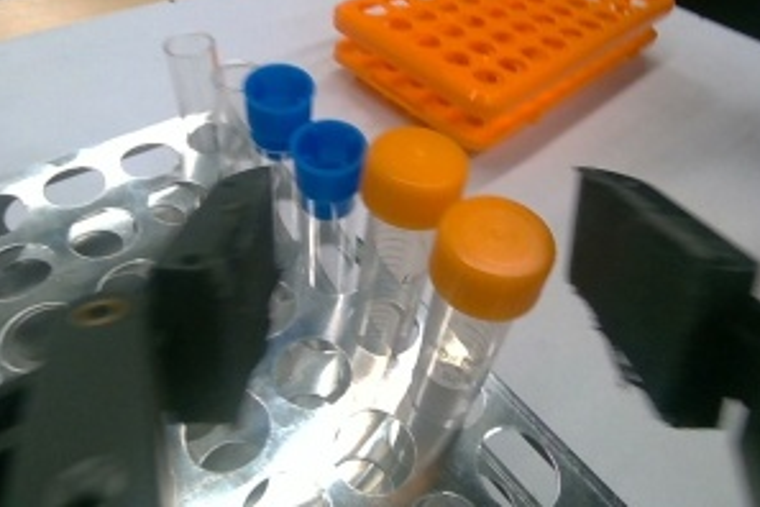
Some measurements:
Q1. What would the blue cap at x=280, y=88 measure tip to tip (cm)? Reply in plain English.
A1. Around 2.1cm, longest side.

